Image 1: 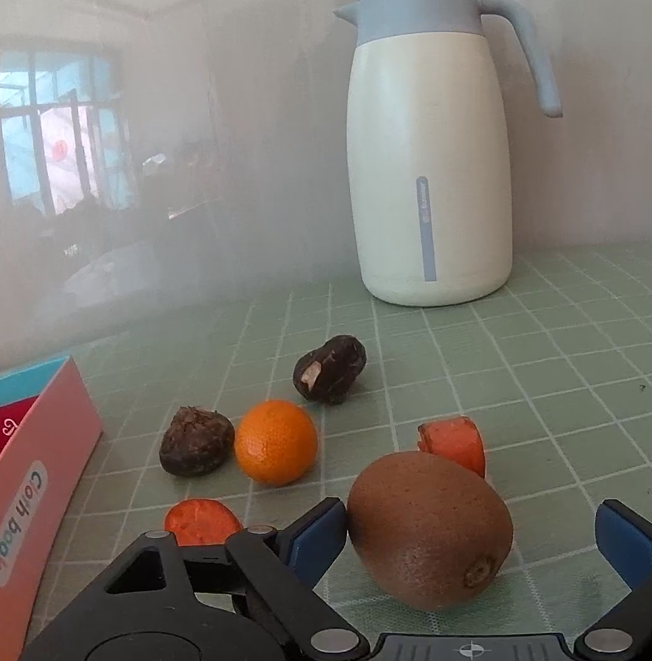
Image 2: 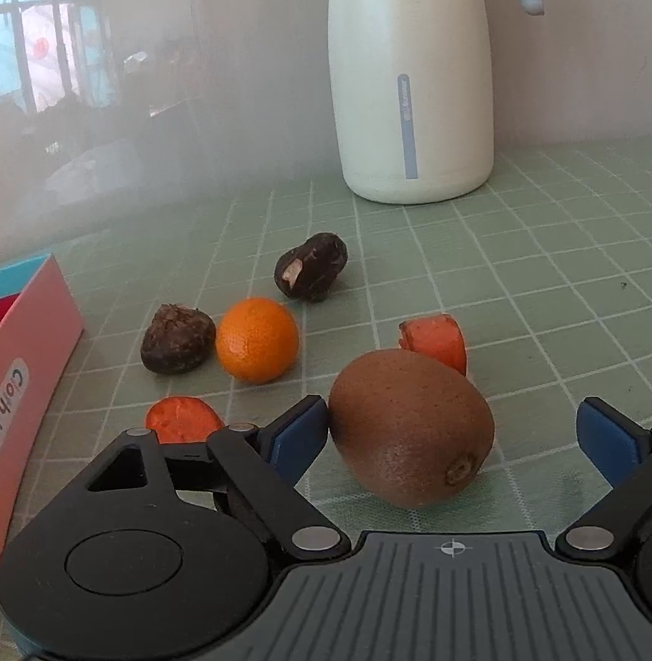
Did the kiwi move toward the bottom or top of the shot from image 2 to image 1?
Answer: bottom
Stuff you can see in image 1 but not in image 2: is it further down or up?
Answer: up
